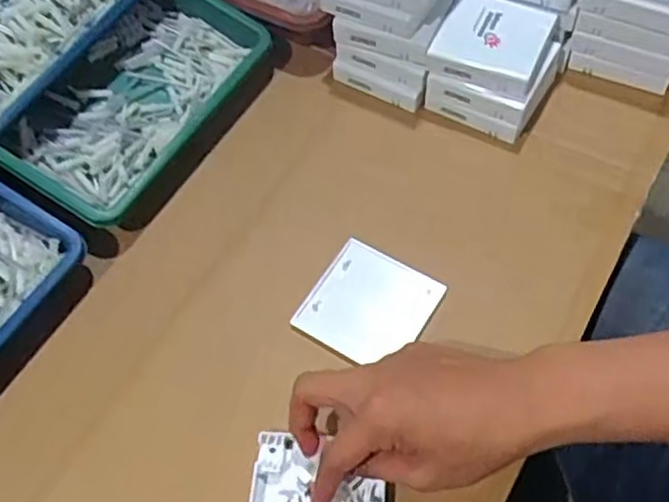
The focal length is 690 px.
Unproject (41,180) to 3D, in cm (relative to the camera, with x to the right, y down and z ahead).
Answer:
(-22.8, -5.5, 53.8)

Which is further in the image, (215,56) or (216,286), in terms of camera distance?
(215,56)

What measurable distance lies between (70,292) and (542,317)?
363 mm

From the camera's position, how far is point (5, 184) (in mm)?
529

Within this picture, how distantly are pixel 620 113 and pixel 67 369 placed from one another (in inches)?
19.47

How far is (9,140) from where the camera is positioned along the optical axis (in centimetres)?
57.0

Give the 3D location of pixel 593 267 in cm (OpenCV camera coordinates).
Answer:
(19.8, 1.3, 52.8)

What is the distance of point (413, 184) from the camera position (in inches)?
22.52

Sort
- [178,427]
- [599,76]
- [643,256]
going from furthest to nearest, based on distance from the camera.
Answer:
1. [599,76]
2. [643,256]
3. [178,427]

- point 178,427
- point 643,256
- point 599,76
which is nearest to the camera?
point 178,427

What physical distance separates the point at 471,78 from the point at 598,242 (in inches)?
6.51

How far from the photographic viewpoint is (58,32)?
0.586 meters

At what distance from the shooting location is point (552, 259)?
1.761 feet

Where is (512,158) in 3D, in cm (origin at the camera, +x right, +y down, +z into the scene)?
(15.1, -7.8, 58.5)

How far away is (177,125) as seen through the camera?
59.9cm

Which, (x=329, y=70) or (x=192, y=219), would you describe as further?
(x=329, y=70)

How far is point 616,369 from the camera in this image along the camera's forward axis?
1.271 feet

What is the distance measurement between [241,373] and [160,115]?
0.242 metres

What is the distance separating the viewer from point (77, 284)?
0.546 meters

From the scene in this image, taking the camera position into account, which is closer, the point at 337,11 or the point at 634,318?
the point at 634,318

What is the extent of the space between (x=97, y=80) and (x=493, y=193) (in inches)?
14.02

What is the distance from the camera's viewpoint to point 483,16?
572 mm

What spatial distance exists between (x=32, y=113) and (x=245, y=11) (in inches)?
8.06
